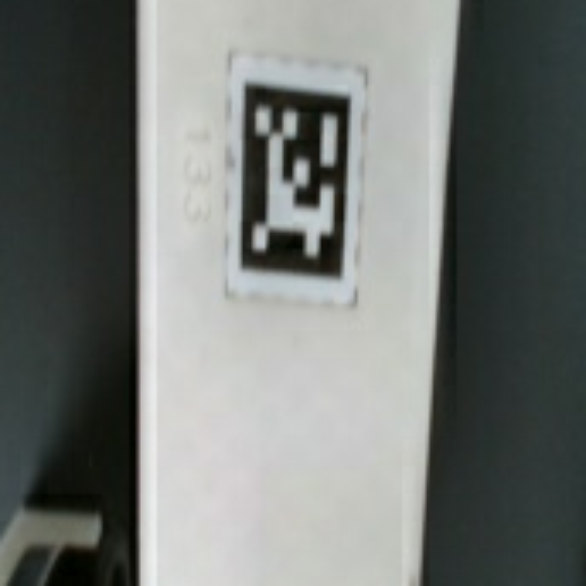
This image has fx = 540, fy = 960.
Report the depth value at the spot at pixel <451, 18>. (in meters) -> About 0.099 meters from the camera.
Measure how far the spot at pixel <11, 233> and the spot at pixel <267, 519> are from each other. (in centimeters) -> Estimated: 7.5 centimeters.
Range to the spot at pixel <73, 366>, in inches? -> It's about 5.4 inches away.
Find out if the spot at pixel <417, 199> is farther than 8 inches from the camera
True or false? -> False.
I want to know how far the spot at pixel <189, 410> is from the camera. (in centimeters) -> It's 10.7 centimeters away.
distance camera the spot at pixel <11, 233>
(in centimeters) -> 13.4 centimeters or so.
